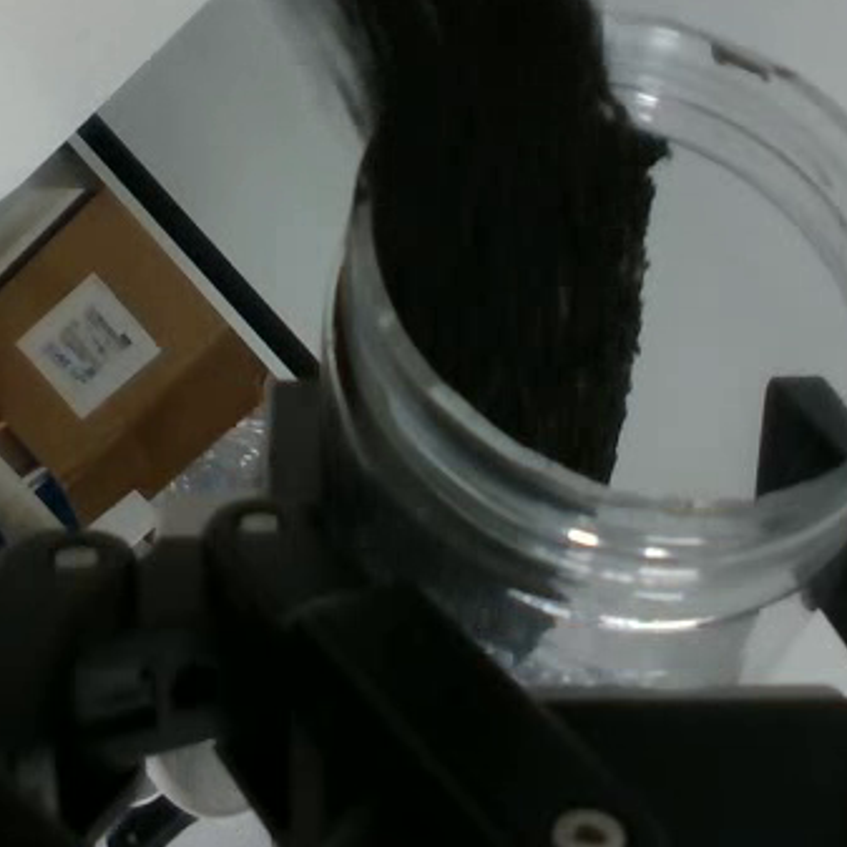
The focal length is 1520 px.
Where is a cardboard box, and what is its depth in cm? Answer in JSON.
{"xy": [91, 333], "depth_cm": 138.5}
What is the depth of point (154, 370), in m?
1.372
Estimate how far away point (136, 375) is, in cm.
137.7
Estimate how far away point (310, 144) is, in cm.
120.9
